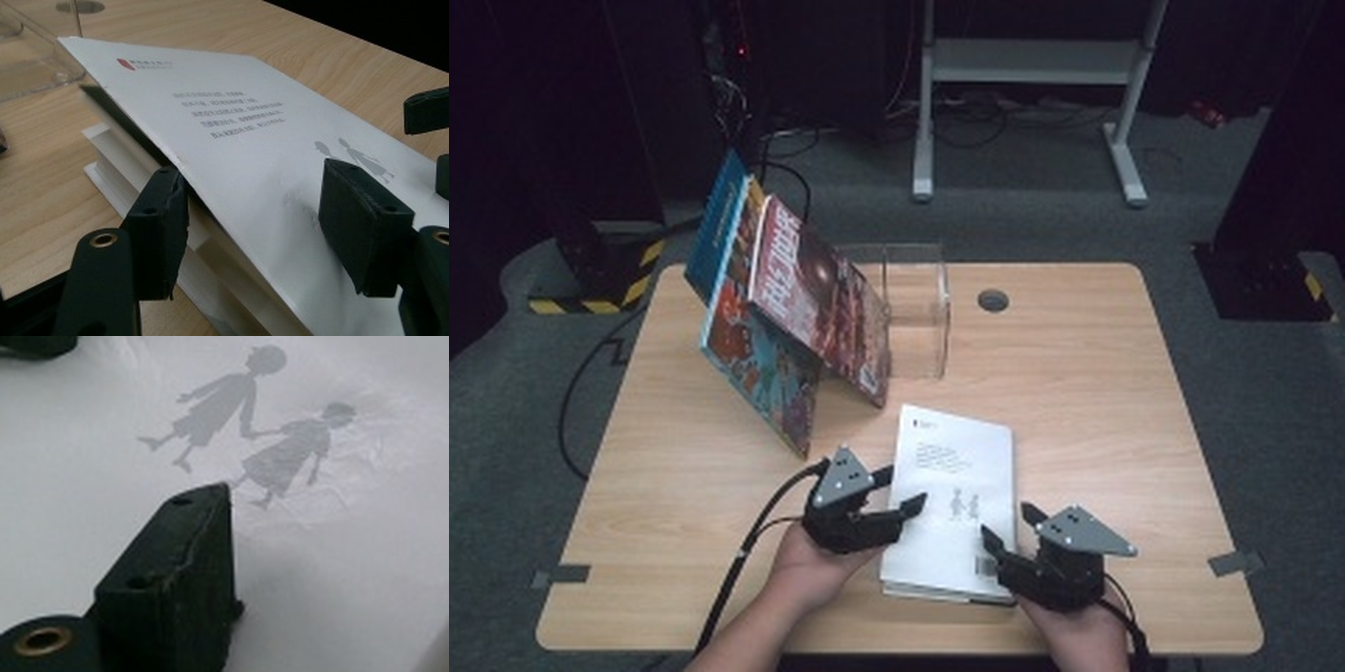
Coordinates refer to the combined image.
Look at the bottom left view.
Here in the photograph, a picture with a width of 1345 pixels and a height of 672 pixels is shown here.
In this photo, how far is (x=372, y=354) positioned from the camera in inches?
5.63

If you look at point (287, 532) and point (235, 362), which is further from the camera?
point (235, 362)

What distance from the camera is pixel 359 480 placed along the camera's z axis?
11.7cm

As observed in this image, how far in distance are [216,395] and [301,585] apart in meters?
0.057

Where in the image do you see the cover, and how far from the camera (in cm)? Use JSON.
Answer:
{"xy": [376, 348], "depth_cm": 14.5}

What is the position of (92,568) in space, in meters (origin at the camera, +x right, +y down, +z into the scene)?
(-0.023, 0.012, 0.114)

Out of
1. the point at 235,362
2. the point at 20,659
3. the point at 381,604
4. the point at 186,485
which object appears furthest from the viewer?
the point at 235,362

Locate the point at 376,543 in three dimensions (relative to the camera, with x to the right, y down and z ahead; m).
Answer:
(0.027, 0.007, 0.105)

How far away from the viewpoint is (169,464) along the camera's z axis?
0.424 feet

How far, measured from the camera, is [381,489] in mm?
115

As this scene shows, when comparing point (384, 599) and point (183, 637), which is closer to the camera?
point (183, 637)

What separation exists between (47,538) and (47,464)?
0.020 meters

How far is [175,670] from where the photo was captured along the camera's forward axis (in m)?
0.071

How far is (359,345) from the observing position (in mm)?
145

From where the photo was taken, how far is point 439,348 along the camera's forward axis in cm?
14.4

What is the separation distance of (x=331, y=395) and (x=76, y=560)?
0.065 metres

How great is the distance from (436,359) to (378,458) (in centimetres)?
3.8

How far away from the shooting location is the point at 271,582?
0.102 metres
